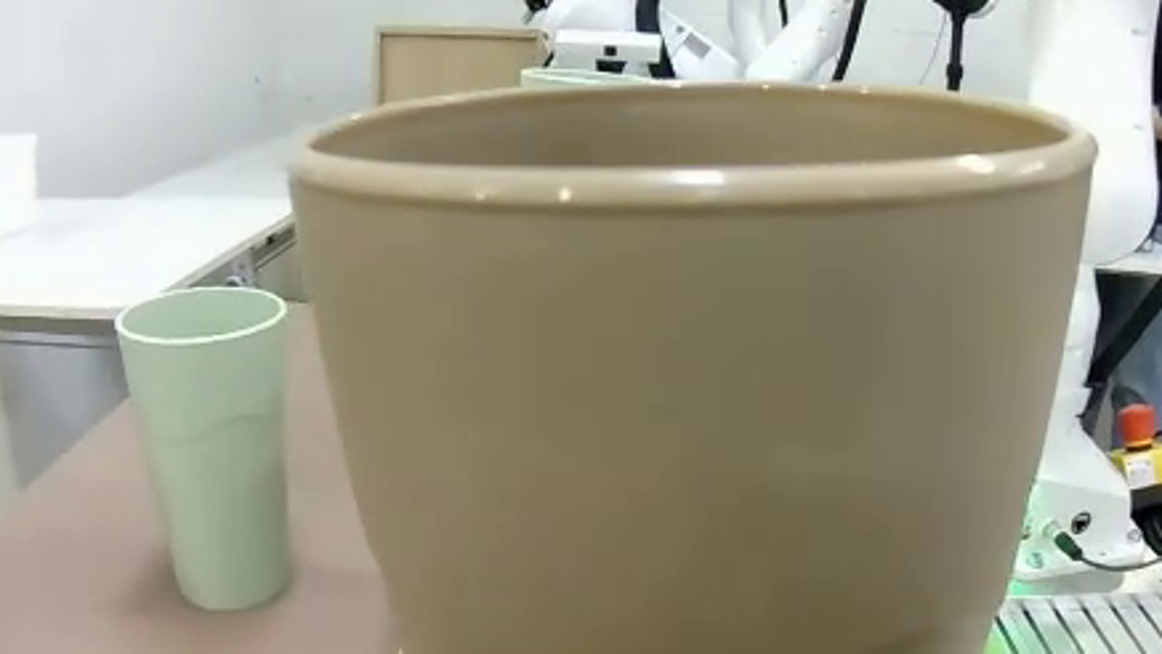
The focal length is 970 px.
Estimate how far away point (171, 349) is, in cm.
42.0
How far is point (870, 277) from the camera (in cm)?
6.0
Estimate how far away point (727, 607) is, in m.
0.07
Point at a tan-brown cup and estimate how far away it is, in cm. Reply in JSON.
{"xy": [692, 360], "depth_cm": 6.2}
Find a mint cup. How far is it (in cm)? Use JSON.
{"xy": [203, 346], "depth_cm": 42.3}
